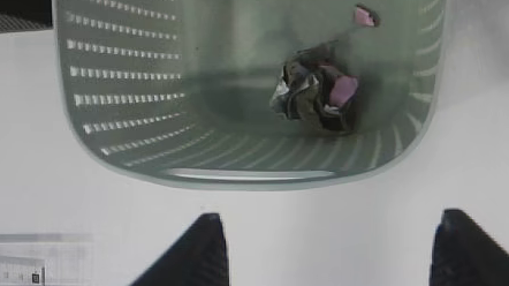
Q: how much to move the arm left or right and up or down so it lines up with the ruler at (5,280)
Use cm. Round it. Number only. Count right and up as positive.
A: [-18, -14]
